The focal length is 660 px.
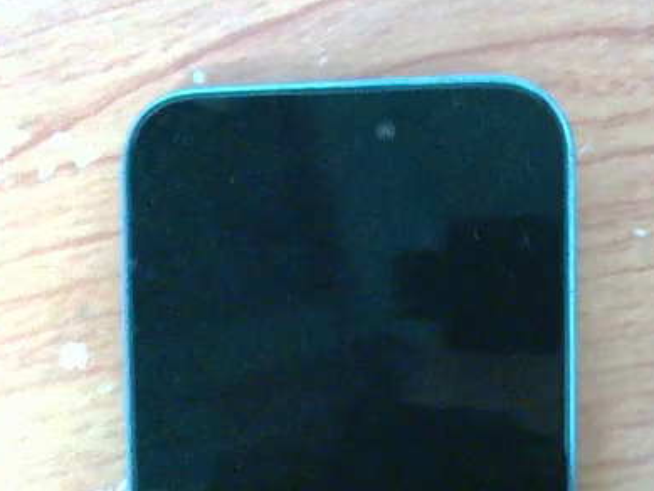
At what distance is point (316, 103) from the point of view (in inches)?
4.19

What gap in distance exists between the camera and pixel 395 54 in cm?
11.3

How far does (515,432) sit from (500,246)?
2.9 cm

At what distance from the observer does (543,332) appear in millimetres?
98

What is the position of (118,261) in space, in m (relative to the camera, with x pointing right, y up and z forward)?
(-0.036, -0.003, 0.119)

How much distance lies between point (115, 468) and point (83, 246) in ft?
0.128

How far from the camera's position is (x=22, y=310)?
0.122 metres

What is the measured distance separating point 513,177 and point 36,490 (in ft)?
0.322

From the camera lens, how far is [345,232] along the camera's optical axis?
0.104 meters

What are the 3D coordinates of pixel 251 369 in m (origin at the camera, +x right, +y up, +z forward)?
(-0.012, -0.020, 0.106)

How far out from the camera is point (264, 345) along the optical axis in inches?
4.16

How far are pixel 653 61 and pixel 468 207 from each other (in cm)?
4.0

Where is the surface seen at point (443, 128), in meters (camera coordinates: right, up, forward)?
(0.018, 0.018, 0.102)

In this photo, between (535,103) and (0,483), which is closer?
(535,103)

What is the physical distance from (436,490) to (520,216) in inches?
1.76

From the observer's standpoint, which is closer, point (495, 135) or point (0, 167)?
point (495, 135)

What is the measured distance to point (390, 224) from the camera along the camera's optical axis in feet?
0.339

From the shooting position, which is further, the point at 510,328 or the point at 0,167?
the point at 0,167

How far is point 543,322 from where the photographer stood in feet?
0.322

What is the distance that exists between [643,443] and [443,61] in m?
0.071

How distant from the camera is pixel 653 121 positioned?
0.104 metres
